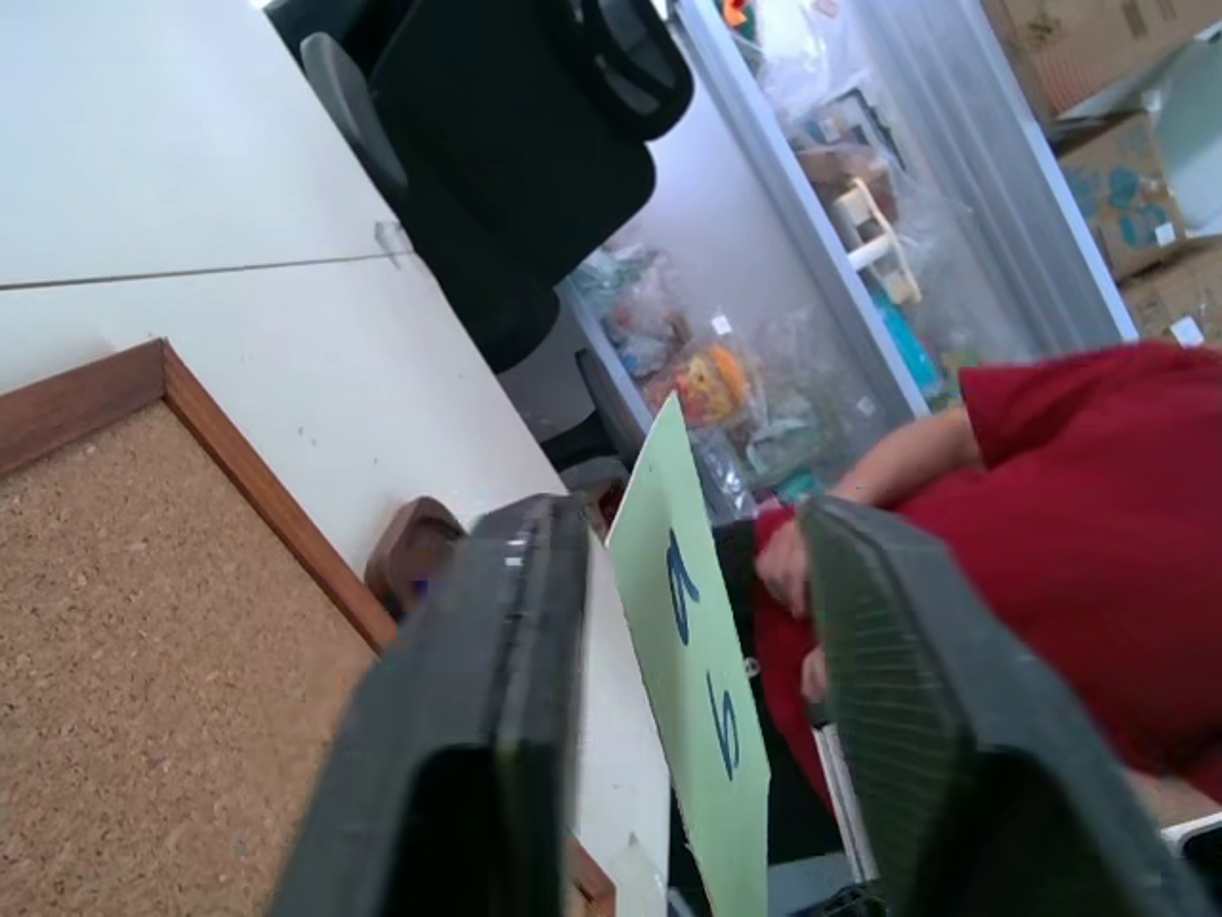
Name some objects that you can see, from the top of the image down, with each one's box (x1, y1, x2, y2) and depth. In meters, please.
- cork board: [0, 403, 372, 917], 0.198 m
- brown wooden object: [365, 497, 464, 621], 0.354 m

